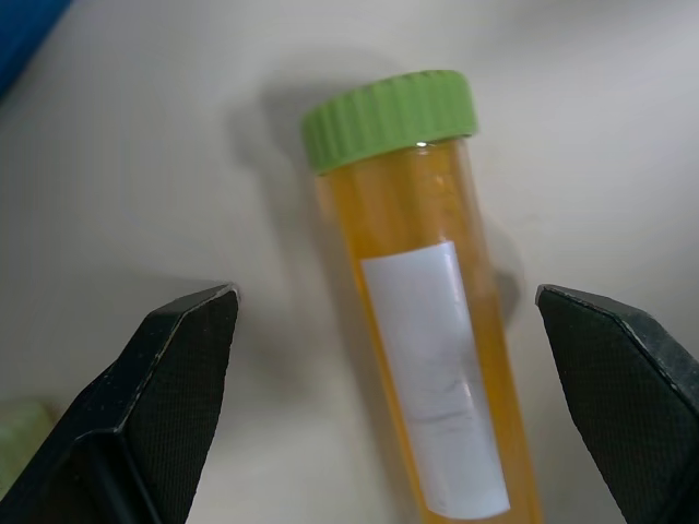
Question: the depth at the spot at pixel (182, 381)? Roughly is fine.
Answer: 7cm

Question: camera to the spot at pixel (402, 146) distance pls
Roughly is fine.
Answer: 8cm

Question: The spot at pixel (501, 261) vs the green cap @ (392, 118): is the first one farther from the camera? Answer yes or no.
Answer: Yes

